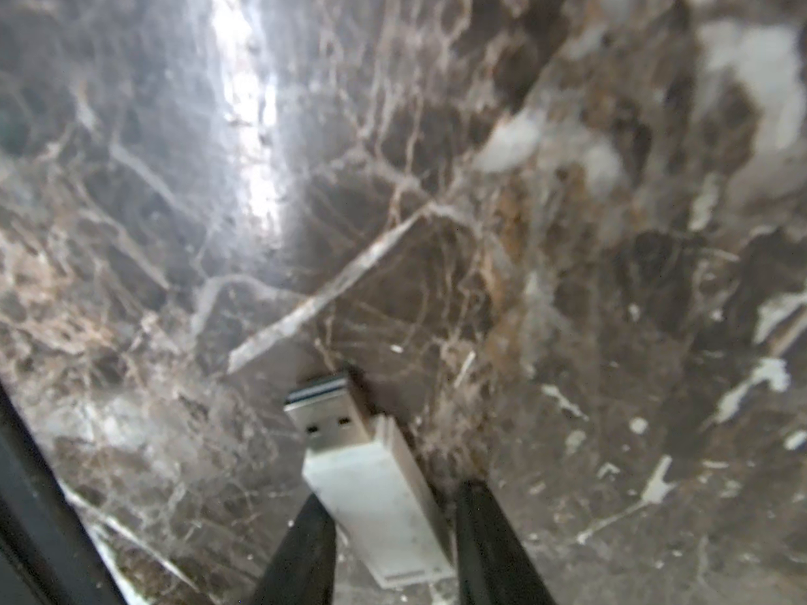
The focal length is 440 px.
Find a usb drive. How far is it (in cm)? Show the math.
Position in the image: (370, 470)
Opposite edges: (324, 507), (415, 458)
Span in the image = sqrt((415 - 324)**2 + (507 - 458)**2) = 103 px
True span ~ 2.0 cm
Depth = focal length * true span / span in the image = 440 * 2.0 / 103 = 8.5 cm
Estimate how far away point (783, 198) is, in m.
0.062
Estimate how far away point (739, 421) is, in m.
0.082
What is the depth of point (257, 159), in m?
0.061
